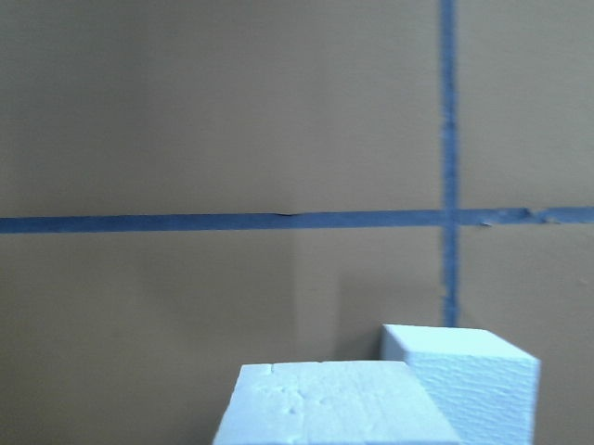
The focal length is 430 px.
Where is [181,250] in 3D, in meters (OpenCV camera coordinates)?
(-0.069, 0.015, 0.258)

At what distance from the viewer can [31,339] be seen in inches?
10.10

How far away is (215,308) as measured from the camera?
0.257 meters

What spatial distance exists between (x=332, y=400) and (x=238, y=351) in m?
0.122

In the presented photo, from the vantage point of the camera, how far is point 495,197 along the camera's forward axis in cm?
25.9

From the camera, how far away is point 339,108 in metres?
0.261

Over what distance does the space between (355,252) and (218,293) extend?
0.280 feet

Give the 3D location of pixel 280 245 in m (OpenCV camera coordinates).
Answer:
(-0.010, 0.012, 0.258)

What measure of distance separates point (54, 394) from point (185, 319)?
0.294 feet

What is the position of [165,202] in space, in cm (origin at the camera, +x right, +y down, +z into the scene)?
(-7.9, -1.3, 25.9)

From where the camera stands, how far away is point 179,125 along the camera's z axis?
0.260m

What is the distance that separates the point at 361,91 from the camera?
0.261 m

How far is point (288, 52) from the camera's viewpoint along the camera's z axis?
26.1 centimetres

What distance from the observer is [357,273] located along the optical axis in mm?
258

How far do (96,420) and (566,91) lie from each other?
0.345 meters

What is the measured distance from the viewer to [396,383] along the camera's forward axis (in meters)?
0.159

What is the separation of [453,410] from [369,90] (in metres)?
0.181

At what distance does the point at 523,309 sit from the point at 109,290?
0.248 meters
